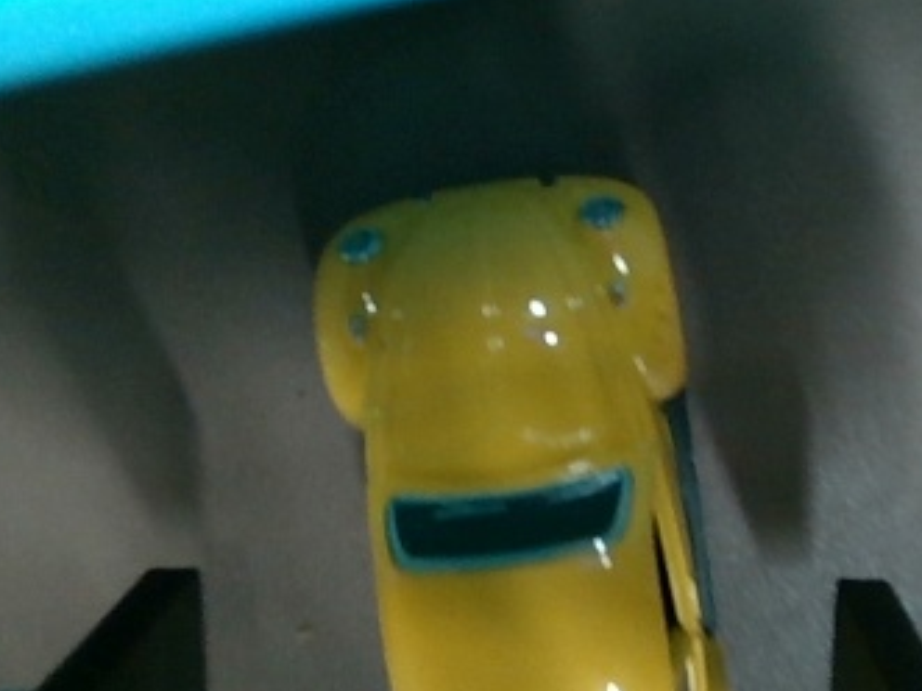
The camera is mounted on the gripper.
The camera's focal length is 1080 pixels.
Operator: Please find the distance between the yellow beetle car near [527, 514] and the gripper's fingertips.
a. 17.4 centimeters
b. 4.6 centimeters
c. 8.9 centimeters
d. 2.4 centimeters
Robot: b
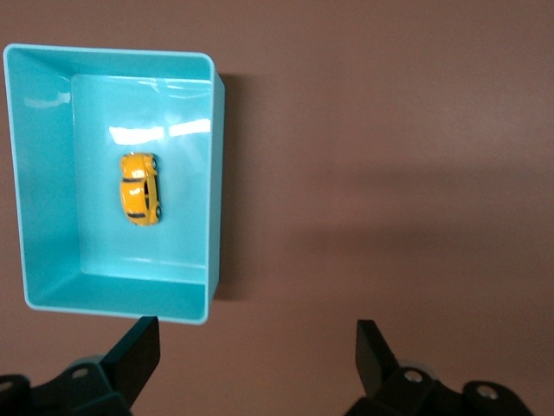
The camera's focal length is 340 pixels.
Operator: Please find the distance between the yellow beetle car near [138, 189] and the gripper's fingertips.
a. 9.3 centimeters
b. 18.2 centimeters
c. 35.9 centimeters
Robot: c
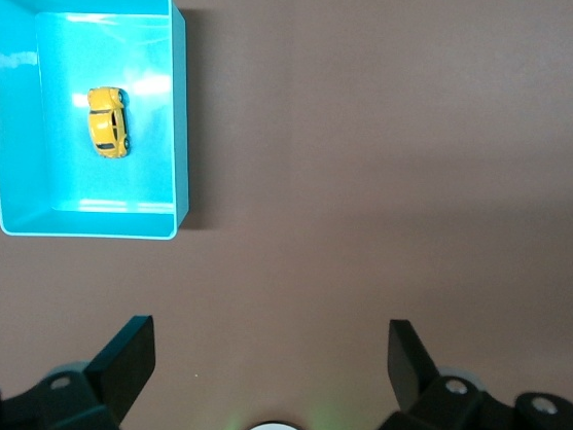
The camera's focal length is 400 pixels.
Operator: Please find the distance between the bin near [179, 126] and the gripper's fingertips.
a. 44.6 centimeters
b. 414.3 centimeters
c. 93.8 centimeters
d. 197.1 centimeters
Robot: a
